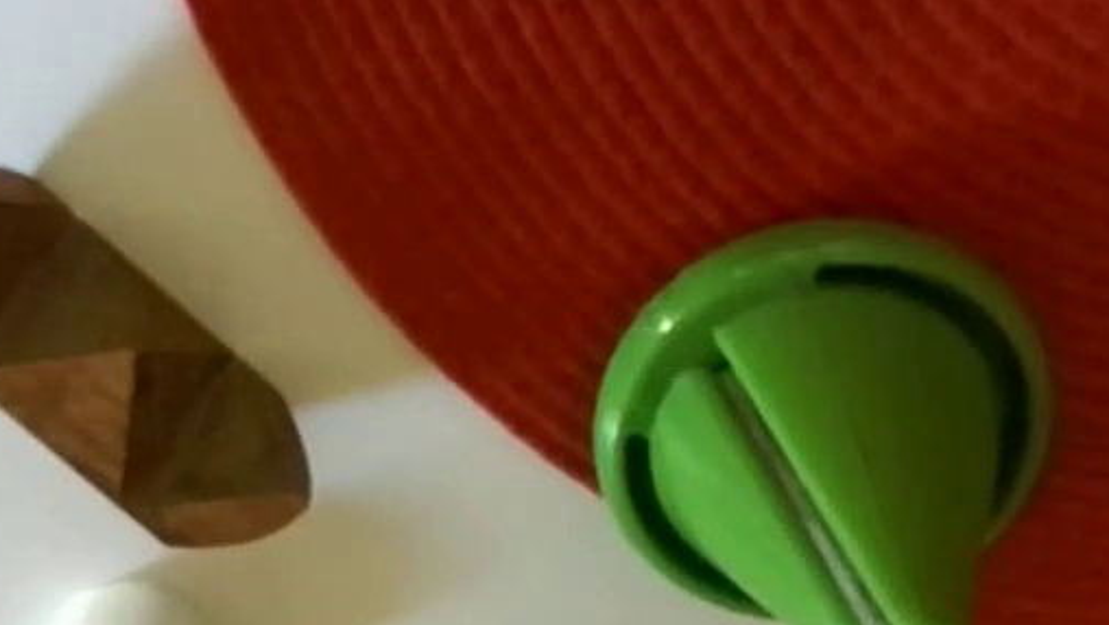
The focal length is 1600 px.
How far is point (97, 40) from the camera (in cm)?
24.1
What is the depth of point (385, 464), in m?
0.277
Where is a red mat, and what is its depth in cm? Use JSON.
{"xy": [1101, 36], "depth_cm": 23.0}
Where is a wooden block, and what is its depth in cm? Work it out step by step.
Location: (108, 359)
Edges: (38, 440), (167, 294)
Size in the image = √((167 - 38)² + (440 - 294)²) = 195 px
Actual size ≈ 3.2 cm
Distance from the camera = focal length × actual size / size in the image = 1600 × 3.2 / 195 = 26.3 cm
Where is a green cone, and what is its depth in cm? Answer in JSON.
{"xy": [865, 440], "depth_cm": 21.9}
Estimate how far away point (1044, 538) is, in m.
0.276
